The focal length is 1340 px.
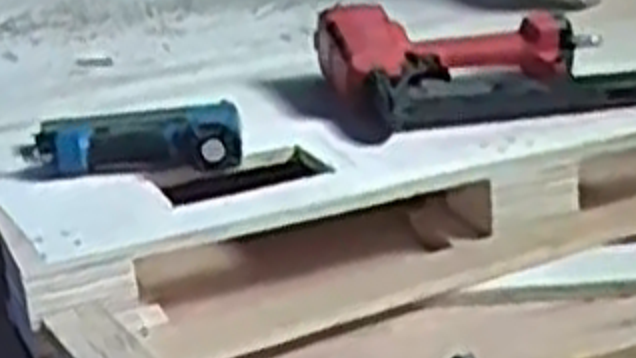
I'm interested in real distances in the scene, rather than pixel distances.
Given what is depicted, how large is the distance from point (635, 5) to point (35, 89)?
2.188ft

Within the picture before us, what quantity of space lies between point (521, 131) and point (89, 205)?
383 mm

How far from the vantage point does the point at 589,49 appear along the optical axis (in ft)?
4.437

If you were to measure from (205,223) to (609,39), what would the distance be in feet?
1.777

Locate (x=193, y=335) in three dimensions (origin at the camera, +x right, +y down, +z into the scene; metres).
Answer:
(-0.095, 0.119, 1.015)

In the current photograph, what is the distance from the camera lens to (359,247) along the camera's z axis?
3.900 ft

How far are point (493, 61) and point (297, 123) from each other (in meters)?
0.201

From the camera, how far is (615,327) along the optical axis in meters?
1.044

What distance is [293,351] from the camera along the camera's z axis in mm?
1014

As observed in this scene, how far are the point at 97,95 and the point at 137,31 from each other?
24.5cm

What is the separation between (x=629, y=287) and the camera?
1.091m

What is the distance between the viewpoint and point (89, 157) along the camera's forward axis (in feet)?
3.865

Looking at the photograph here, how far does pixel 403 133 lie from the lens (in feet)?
3.935

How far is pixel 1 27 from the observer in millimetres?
1656

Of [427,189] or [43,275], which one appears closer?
[43,275]

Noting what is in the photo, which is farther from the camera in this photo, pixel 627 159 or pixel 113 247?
pixel 627 159

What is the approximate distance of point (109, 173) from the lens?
1159 mm

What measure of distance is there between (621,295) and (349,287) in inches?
8.67

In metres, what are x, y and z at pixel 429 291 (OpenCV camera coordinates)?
(0.089, 0.090, 1.075)

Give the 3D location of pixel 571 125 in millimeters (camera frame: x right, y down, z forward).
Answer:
(224, -48, 1196)

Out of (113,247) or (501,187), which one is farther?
(501,187)
